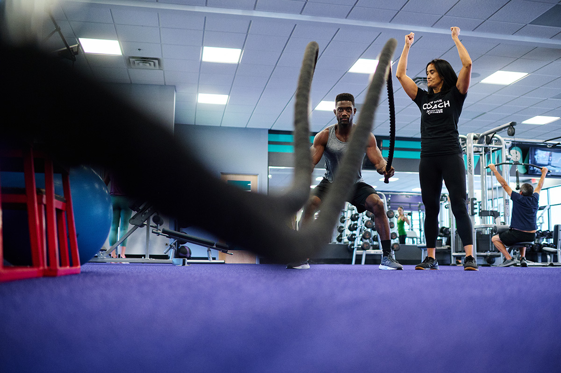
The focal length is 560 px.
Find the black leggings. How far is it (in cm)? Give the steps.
Position in the image: (455, 191)
Edge pixels: (439, 156), (463, 244)
Apparent span = √((463 - 439)² + (244 - 156)²) = 91 px
True span ≈ 79.2 cm
Distance from the camera = focal length × true span / apparent span = 560 × 79.2 / 91 = 487.4 cm
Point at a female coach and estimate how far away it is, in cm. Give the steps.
Position in the image: (441, 145)
Edge pixels: (437, 267), (451, 28)
Apparent span = √((451 - 437)² + (267 - 28)²) = 239 px
True span ≈ 206.0 cm
Distance from the camera = focal length × true span / apparent span = 560 × 206.0 / 239 = 482.7 cm
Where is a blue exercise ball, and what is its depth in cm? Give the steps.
Position in the image: (89, 210)
Edge pixels: (85, 166), (93, 256)
Apparent span = √((93 - 85)² + (256 - 166)²) = 90 px
True span ≈ 56.1 cm
Distance from the camera = focal length × true span / apparent span = 560 × 56.1 / 90 = 349.1 cm
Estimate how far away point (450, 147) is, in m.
4.732
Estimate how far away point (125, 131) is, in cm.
175.9
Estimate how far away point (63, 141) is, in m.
1.775
